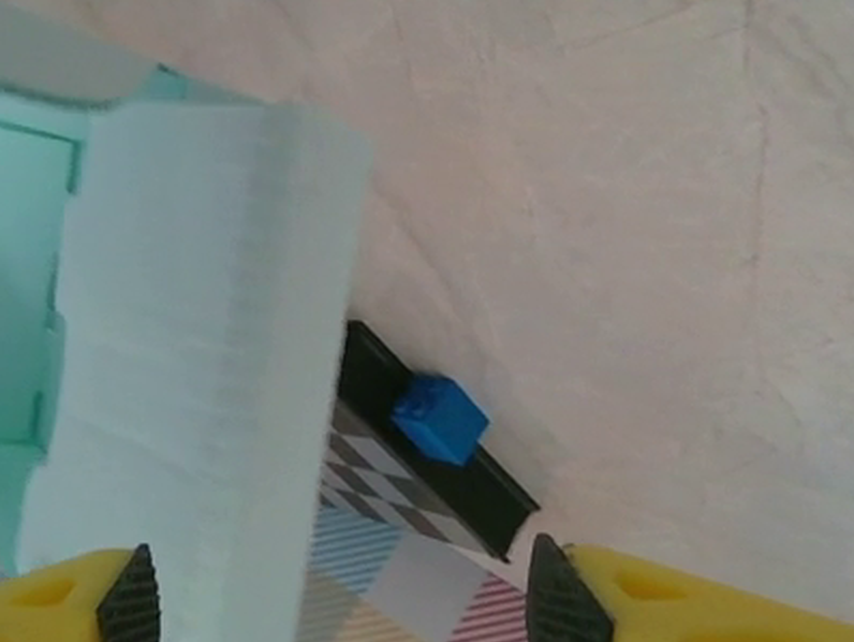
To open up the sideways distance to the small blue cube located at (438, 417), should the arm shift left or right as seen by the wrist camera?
Left
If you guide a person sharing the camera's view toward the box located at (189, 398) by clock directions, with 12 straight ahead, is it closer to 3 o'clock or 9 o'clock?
9 o'clock
